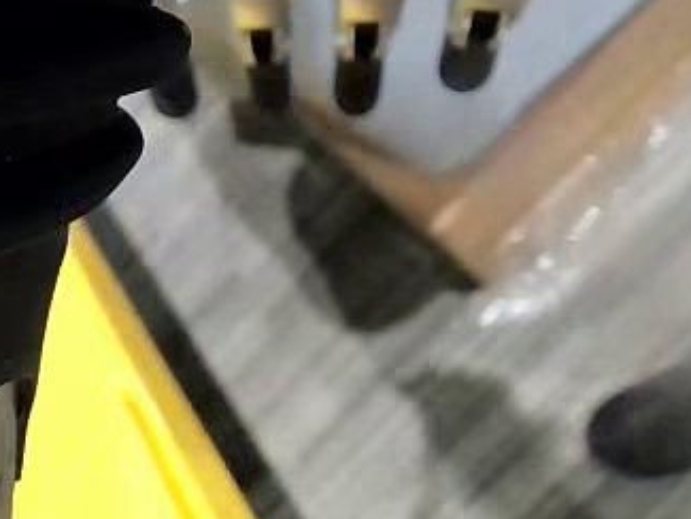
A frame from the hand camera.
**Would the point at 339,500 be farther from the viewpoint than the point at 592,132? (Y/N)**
Y

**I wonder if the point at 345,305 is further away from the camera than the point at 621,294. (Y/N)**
Y

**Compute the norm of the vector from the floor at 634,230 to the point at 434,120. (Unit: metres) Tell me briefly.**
Straight line: 0.306 meters.

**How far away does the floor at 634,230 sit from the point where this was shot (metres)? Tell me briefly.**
Looks like 0.582 meters.

